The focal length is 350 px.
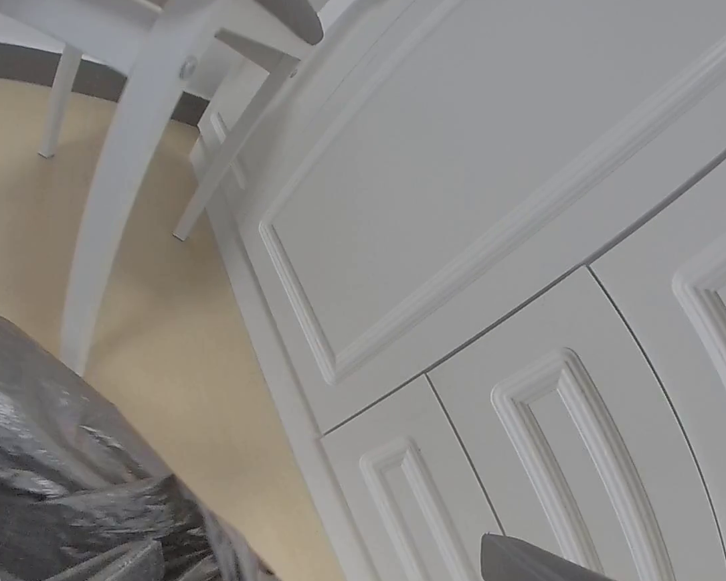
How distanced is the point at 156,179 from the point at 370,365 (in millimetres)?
640

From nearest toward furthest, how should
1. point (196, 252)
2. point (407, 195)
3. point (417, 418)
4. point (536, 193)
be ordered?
1. point (536, 193)
2. point (417, 418)
3. point (407, 195)
4. point (196, 252)

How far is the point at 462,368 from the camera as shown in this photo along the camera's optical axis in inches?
13.06

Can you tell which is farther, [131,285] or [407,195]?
[131,285]

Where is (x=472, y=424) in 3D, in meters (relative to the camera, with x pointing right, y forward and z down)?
(0.109, 0.316, 0.125)

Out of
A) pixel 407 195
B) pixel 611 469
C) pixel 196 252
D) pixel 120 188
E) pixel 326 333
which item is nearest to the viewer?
pixel 120 188

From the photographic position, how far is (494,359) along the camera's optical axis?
315mm

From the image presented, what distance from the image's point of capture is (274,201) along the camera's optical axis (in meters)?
0.554

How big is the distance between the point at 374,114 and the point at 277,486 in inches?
20.39

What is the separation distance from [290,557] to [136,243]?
1.847 feet

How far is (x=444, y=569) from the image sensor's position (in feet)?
0.980

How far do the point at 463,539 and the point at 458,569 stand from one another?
0.132 feet

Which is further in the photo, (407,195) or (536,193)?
(407,195)

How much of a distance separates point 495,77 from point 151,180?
0.676 metres

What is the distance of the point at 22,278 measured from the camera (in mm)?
341

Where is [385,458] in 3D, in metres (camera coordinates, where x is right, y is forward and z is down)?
(0.030, 0.370, 0.191)

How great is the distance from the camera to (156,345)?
438mm

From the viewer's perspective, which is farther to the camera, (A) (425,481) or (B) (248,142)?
(B) (248,142)

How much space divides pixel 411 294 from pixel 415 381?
93mm

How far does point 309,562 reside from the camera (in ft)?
1.216

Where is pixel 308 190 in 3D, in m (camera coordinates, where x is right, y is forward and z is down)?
(-0.077, 0.506, -0.147)

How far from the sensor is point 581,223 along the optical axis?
0.935 ft

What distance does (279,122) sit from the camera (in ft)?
1.879
